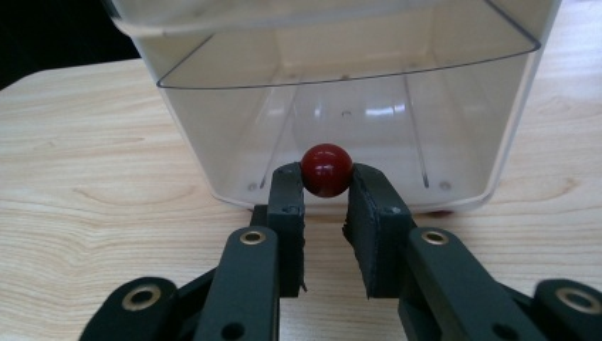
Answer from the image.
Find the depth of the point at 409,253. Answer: roughly 7.0 centimeters
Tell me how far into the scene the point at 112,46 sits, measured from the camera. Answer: roughly 138.5 centimeters
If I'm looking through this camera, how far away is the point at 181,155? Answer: roughly 23.2 centimeters
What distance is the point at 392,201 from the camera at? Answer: roughly 7.9 centimeters
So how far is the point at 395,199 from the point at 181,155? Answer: roughly 19.2 centimeters
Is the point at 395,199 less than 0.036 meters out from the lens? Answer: no
